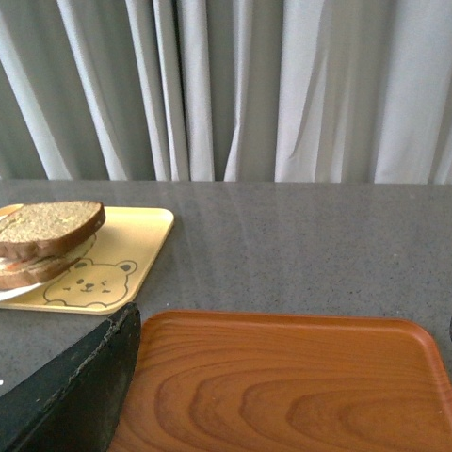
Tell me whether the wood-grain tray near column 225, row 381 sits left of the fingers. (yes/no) Yes.
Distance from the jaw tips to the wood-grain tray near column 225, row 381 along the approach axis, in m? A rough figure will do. 0.16 m from the fingertips.
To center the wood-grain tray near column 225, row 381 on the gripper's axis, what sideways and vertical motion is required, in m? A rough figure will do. Go 0.05 m left and 0.23 m down.
